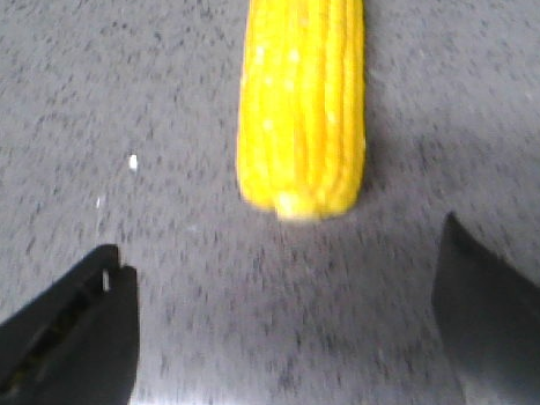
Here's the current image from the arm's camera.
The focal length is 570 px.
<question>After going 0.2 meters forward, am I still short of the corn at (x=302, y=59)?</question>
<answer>No</answer>
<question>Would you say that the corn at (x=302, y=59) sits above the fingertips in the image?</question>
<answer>Yes</answer>
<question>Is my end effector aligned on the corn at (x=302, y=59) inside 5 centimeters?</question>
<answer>Yes</answer>
